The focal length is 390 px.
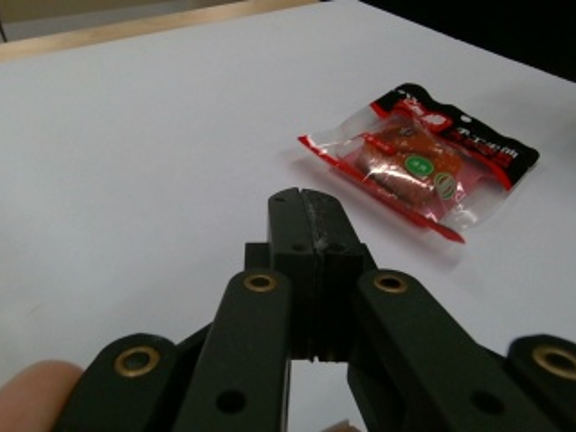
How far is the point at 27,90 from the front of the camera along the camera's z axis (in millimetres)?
289

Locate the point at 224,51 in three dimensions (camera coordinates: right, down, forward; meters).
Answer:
(-0.063, -0.161, 0.378)

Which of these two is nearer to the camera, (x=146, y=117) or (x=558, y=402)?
(x=558, y=402)

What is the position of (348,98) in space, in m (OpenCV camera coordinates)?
(0.051, -0.101, 0.340)

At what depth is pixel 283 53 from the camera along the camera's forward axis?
0.391 meters

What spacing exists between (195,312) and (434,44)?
0.419 m

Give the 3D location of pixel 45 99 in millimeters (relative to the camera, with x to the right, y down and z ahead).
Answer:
(-183, -88, 282)

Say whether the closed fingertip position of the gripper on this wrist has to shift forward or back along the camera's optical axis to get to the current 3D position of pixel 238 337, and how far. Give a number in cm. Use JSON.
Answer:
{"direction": "back", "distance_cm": 5.7}

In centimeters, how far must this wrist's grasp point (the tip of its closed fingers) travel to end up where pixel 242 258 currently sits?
9.3

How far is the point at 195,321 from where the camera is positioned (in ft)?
0.567

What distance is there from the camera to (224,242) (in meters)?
0.208

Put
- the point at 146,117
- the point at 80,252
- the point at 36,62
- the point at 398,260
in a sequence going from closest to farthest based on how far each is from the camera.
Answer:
the point at 80,252
the point at 398,260
the point at 146,117
the point at 36,62

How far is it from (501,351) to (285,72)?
279mm

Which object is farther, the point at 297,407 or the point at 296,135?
the point at 296,135

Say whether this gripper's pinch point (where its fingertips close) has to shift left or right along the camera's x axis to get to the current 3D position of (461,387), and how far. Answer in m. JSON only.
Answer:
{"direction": "right", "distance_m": 0.020}

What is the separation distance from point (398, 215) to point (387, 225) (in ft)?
0.041

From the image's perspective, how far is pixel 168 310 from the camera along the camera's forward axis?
0.175 meters

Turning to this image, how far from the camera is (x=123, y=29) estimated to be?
1.412 feet

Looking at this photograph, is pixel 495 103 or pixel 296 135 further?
pixel 495 103

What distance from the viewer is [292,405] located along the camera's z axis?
0.505 ft

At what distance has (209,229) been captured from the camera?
21.3 cm

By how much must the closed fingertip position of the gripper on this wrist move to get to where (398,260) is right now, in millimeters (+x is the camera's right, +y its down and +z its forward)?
(58, 16, 102)

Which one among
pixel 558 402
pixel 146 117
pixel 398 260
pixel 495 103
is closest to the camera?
pixel 558 402

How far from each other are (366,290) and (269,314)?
0.019 metres

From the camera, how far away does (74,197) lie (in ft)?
0.709

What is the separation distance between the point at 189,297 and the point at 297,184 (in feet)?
0.342

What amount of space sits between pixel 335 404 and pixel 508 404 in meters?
0.121
